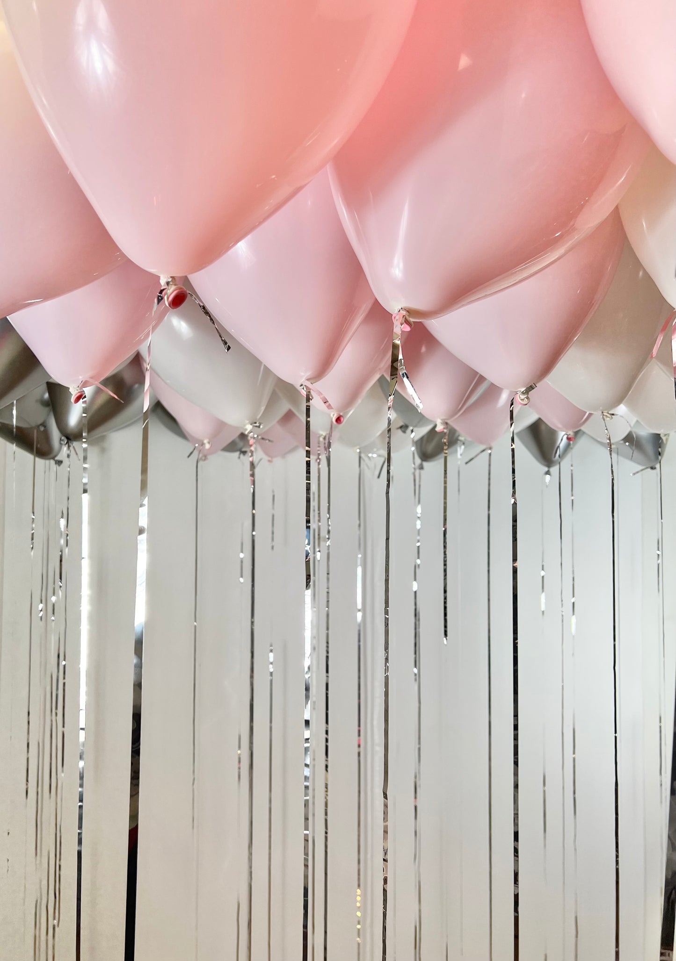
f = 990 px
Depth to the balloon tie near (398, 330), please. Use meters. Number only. 1.08
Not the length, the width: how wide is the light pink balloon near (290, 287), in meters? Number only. 0.25
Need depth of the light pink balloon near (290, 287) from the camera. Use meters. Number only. 1.18
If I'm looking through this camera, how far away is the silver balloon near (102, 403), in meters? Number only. 1.92
